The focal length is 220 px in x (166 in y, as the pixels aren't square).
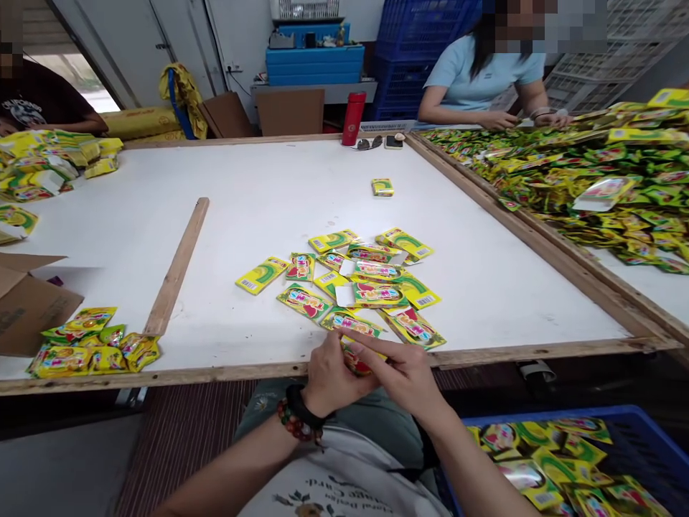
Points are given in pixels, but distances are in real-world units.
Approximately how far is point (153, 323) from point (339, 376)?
328 millimetres

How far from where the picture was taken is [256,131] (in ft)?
7.058

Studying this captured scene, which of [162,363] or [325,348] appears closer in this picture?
[325,348]

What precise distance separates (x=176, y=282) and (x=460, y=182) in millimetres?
905

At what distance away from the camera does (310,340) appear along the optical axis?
0.377m

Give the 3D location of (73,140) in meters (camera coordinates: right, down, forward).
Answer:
(-0.856, -0.503, 0.546)

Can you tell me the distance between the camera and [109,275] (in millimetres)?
387

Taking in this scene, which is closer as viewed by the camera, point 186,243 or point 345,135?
point 186,243

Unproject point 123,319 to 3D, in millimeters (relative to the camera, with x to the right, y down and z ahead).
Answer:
(-418, 156, 347)

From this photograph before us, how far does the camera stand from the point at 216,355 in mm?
333

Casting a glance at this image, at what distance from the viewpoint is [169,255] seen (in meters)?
0.436

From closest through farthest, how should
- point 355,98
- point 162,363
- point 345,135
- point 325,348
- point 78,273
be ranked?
point 325,348 < point 162,363 < point 78,273 < point 355,98 < point 345,135

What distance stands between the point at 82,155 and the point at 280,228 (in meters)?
0.747

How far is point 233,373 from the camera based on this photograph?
0.304 metres

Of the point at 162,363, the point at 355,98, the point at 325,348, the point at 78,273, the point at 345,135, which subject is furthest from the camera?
the point at 345,135

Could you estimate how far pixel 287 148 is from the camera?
0.919 m

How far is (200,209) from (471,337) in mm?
736

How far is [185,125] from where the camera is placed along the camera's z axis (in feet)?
4.896

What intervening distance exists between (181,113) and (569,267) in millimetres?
2362

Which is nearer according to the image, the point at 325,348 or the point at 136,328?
the point at 325,348

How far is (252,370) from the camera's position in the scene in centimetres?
31.2

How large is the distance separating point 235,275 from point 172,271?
5.15 inches

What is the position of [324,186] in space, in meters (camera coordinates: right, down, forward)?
(-0.072, -0.319, 0.754)
